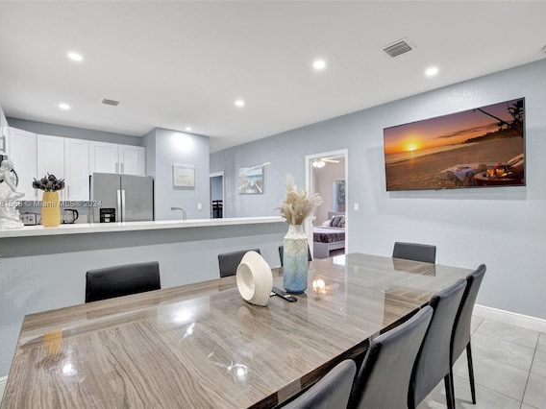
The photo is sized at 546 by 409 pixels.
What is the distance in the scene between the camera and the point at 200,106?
3.81m

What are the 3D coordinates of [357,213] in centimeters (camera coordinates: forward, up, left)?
(408, -14, -126)

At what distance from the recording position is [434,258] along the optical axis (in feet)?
7.55

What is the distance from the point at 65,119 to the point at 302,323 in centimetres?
498

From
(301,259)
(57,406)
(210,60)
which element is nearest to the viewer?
(57,406)

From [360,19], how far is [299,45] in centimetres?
54

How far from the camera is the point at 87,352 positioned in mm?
917

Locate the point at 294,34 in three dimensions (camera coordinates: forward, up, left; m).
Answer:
(2.19, 1.35, -0.18)

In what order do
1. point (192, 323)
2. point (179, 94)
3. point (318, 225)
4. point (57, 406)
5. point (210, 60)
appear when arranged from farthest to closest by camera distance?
point (318, 225), point (179, 94), point (210, 60), point (192, 323), point (57, 406)

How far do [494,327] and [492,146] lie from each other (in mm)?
1825

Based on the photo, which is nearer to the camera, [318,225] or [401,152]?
[401,152]

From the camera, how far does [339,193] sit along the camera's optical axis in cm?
817

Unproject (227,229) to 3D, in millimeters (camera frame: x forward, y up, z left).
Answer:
(3074, -279, 492)

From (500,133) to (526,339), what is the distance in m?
1.96

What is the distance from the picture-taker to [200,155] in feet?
17.5

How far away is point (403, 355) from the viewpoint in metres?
0.87

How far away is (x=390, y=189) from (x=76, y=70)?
3748 mm

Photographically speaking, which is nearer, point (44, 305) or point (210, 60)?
point (44, 305)

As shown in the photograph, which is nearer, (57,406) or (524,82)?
(57,406)

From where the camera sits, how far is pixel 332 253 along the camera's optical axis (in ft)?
20.4

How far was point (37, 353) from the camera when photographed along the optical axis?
0.92 meters

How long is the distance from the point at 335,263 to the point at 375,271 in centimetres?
35

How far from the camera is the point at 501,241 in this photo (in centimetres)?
277
